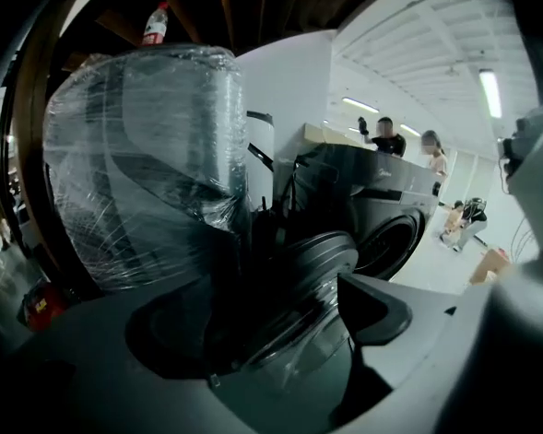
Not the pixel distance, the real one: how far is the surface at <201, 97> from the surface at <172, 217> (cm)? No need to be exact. 25cm
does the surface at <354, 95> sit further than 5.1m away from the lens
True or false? false
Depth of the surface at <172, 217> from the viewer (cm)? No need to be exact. 26cm
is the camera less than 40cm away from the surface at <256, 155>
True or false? false
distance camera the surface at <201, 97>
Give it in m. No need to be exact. 0.20m
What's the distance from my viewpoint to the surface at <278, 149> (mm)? 1489mm
